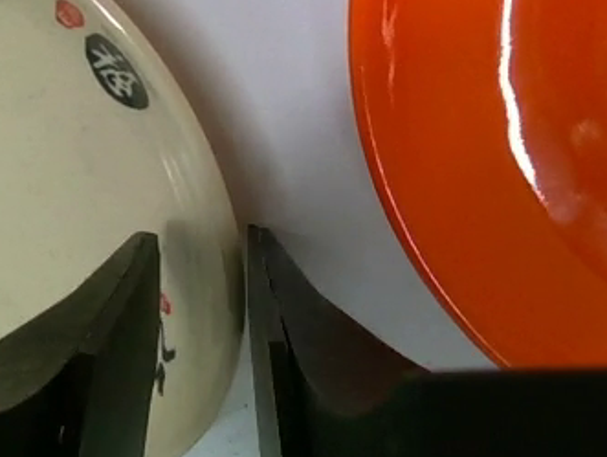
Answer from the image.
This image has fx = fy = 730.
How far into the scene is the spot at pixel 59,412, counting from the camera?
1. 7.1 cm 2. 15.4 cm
1.
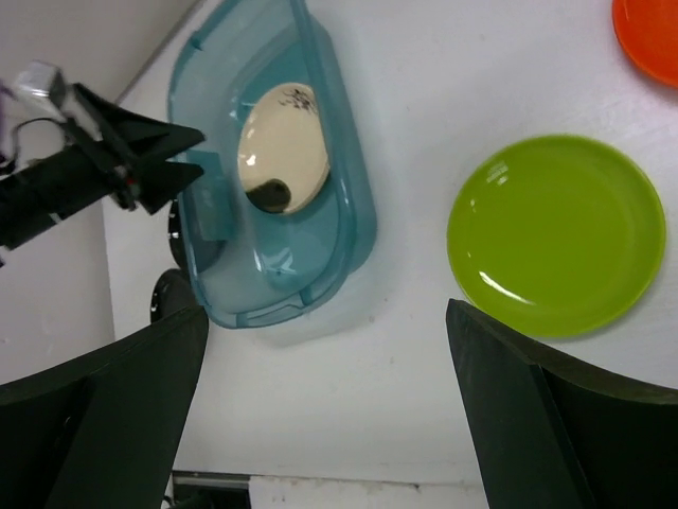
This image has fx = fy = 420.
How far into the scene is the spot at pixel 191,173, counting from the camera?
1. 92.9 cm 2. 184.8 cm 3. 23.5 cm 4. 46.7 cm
4.
